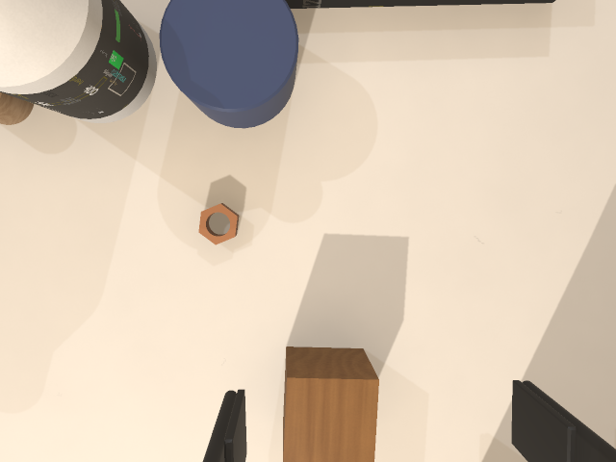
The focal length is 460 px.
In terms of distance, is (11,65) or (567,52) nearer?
(11,65)

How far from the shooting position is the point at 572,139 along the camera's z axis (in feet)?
0.860

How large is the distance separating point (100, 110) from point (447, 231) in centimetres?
19.1

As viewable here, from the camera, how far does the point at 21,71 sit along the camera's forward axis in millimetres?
157

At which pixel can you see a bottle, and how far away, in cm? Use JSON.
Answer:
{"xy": [76, 57], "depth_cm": 16.5}

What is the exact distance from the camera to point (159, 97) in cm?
24.8

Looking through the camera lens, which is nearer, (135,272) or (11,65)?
(11,65)

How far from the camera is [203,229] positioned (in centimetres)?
24.5

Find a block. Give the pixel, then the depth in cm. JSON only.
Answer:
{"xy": [329, 405], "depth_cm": 22.2}

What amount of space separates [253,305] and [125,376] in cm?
8.2

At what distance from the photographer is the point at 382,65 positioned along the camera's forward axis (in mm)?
253

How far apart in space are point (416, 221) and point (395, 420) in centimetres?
11.6

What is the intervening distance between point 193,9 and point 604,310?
27.3cm

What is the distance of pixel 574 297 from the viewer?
270 mm

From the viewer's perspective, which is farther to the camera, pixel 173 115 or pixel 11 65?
pixel 173 115

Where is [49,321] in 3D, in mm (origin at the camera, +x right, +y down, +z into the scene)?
(-142, 50, 255)

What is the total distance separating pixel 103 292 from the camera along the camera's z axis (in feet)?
0.837

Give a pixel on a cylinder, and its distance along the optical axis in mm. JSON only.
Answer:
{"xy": [232, 57], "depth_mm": 196}

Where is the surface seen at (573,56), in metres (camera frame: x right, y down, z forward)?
(0.148, -0.097, 0.258)

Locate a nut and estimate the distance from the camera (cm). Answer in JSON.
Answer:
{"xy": [207, 229], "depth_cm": 24.6}

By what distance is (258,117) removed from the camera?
0.745 feet
